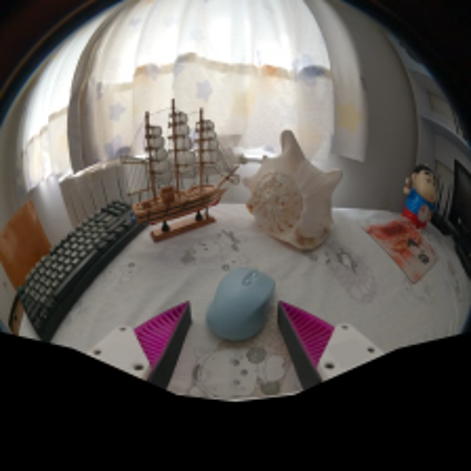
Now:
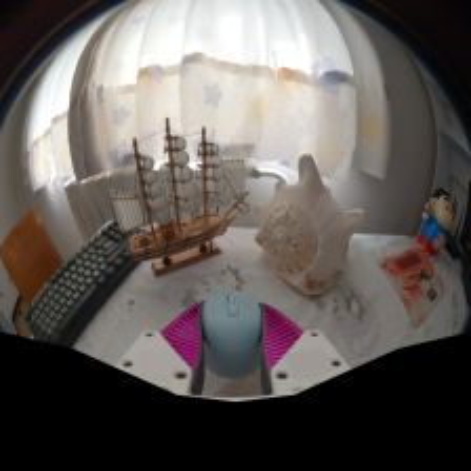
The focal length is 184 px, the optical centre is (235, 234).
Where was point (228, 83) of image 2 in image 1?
[217, 80]
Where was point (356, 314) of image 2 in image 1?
[349, 266]
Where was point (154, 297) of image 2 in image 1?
[154, 259]
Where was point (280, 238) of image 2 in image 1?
[269, 198]
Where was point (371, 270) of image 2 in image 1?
[357, 234]
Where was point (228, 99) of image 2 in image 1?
[216, 95]
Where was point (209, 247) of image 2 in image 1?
[204, 215]
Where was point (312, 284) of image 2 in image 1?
[302, 240]
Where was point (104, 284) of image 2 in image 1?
[104, 249]
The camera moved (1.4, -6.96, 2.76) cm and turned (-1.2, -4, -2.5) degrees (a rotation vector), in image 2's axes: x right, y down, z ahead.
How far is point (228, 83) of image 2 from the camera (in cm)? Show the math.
Match in image 1: (217, 80)
Lens distortion: too large to triangulate
Depth by eye ≈ 39.5 cm
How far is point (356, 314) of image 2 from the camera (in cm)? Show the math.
Match in image 1: (349, 266)
Lens distortion: too large to triangulate
Depth by eye ≈ 22.3 cm
